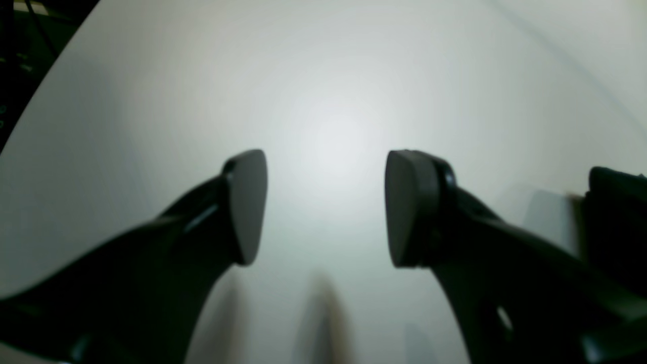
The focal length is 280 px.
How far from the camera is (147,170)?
0.211 metres

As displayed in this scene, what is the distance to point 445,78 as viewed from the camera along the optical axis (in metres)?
0.262

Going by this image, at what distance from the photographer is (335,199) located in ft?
0.700

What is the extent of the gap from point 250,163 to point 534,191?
23.9 centimetres

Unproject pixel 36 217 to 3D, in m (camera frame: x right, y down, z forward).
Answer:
(-0.211, 0.024, 0.194)

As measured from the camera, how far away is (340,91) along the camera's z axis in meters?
0.250

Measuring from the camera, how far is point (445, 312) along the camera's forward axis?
190mm

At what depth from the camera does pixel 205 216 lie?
74mm

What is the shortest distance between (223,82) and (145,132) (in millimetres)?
77

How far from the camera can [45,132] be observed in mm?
216

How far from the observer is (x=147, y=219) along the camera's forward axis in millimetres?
199

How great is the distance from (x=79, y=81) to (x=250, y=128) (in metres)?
0.157

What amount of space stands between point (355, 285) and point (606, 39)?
38.6cm

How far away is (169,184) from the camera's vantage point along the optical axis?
20.9 cm

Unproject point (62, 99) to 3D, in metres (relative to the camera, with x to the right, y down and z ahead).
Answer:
(-0.224, -0.072, 0.227)

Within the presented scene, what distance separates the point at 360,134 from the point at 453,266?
168 millimetres

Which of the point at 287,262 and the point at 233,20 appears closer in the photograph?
the point at 287,262

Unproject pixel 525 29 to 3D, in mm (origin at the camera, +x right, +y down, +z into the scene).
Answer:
(212, -167, 292)

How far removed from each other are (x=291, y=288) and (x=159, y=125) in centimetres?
16.9
